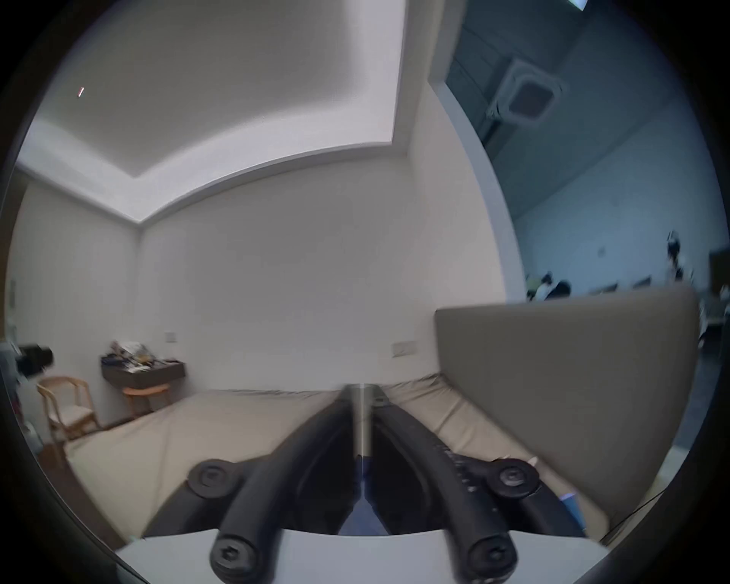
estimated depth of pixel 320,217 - 164.2 cm
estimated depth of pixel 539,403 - 44.4 cm
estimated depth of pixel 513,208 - 512.0 cm
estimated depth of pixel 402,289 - 157.4 cm
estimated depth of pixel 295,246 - 161.9 cm
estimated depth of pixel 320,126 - 150.1 cm
